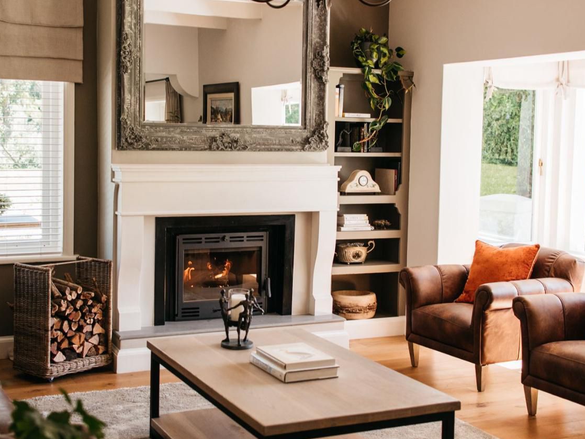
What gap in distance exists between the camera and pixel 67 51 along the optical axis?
16.8 feet

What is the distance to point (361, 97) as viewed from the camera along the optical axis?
620cm

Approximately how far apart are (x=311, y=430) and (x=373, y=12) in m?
4.10

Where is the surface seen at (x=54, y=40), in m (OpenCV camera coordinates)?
(-1.51, -1.14, 5.07)

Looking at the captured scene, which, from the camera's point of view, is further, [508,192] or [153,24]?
[508,192]

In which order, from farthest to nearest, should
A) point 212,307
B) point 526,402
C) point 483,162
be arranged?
point 483,162
point 212,307
point 526,402

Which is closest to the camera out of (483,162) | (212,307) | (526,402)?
(526,402)

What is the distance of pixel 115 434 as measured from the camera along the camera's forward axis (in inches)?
154

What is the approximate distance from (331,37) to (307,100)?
2.45 feet

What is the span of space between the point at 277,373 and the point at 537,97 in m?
4.39

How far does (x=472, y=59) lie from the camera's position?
18.2 ft

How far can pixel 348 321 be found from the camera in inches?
237

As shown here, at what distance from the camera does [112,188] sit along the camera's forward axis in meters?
5.04

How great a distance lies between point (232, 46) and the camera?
5.26 m

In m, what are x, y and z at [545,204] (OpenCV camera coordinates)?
(2.08, -0.12, 6.79)

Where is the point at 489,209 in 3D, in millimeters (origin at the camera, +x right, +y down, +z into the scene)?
(1667, -91, 6976)

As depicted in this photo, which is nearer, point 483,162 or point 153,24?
point 153,24

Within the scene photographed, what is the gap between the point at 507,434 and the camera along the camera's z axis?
13.6ft

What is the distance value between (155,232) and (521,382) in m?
2.36

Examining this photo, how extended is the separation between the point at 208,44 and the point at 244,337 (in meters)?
2.10

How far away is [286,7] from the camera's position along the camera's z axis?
17.9ft

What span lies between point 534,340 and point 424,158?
207 centimetres

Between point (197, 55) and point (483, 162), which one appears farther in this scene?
point (483, 162)
